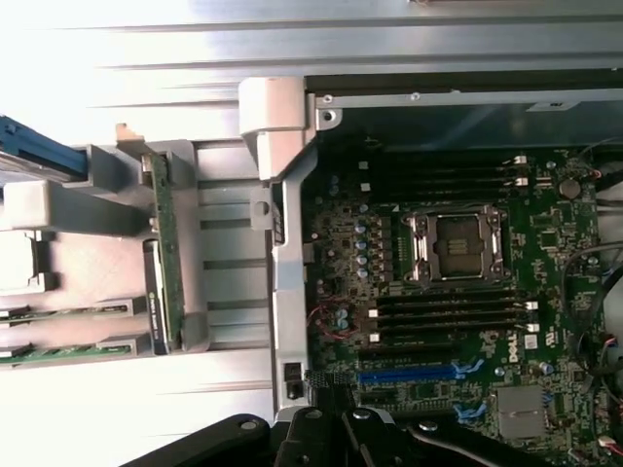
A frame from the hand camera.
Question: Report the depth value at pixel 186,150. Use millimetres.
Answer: approximately 377 millimetres

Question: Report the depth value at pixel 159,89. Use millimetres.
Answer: approximately 382 millimetres

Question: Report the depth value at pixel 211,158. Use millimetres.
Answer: approximately 380 millimetres

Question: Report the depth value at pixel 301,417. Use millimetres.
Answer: approximately 104 millimetres

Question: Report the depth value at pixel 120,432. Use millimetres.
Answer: approximately 366 millimetres

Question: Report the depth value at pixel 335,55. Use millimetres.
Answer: approximately 385 millimetres

